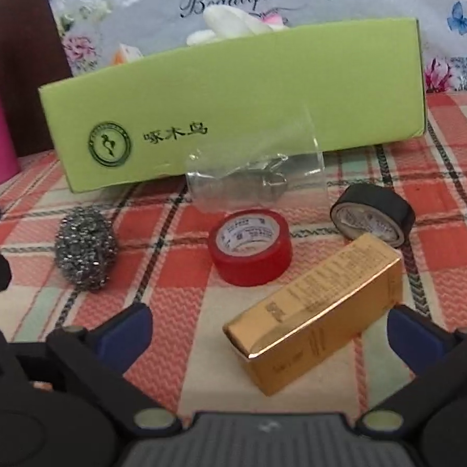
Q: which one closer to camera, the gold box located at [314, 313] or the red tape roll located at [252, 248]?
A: the gold box
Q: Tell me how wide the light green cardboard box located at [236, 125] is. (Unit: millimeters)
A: ~85 millimeters
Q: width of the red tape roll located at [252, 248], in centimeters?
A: ~4.4 centimeters
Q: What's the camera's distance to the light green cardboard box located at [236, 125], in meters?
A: ~0.262 meters
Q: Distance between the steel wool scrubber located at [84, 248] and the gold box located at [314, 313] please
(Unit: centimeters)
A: ~14.3 centimeters
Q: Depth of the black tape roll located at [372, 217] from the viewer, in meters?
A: ~0.208 meters
